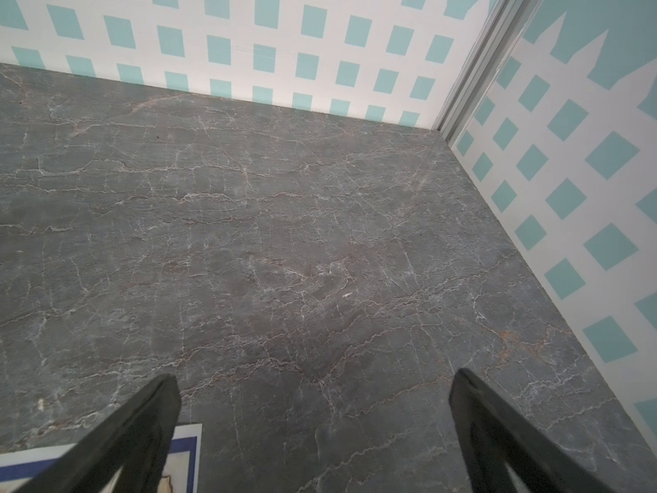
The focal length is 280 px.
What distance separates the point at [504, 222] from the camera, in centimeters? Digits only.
37.7
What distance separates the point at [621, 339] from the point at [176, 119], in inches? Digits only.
19.0
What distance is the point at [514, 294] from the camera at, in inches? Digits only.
10.4
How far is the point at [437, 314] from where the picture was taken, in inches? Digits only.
9.0
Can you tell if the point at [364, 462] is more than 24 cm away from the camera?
no
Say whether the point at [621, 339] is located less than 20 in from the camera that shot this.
yes
